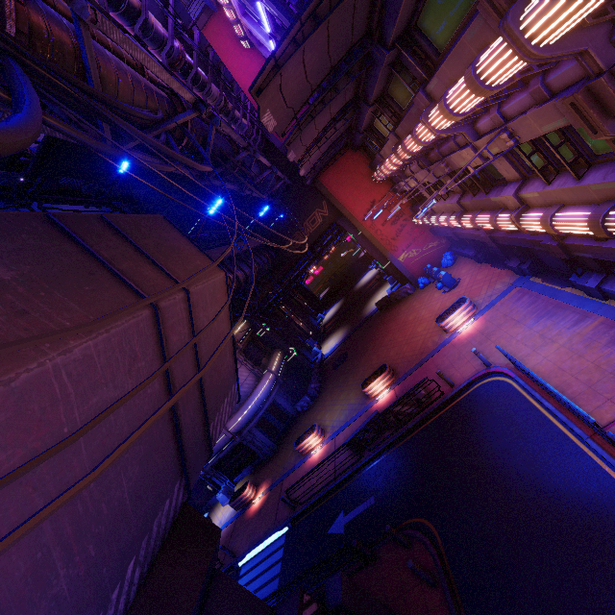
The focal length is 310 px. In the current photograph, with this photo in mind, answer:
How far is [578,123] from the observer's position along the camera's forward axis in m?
6.08

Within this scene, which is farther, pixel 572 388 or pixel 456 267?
pixel 456 267

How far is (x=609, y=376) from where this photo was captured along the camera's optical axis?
9.41 m

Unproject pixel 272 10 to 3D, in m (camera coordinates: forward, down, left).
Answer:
(13.27, -12.84, 1.51)

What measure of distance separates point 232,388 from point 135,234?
588 cm

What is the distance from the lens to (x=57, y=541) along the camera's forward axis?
4.00 m

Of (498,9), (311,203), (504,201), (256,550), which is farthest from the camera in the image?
(311,203)

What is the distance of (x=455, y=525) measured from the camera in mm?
10008

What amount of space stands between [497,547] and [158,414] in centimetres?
1130

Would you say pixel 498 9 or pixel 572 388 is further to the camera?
pixel 572 388

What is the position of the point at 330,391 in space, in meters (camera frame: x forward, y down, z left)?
(25.39, 6.94, -1.86)

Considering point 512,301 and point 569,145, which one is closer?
point 569,145

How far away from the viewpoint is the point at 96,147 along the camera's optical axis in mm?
3709

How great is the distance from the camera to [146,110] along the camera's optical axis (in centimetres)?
669

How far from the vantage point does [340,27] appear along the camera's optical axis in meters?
8.04

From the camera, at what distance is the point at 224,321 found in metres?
10.2

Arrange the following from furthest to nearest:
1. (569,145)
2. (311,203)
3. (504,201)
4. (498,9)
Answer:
(311,203), (504,201), (569,145), (498,9)

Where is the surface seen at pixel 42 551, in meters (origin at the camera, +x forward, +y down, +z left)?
(3.80, 3.01, 3.28)

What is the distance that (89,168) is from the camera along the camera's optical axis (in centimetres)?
1405

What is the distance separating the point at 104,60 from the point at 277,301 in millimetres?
28132

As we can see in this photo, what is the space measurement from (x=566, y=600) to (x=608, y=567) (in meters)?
1.19

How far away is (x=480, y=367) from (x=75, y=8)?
16.2m

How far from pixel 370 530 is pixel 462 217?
48.8 feet
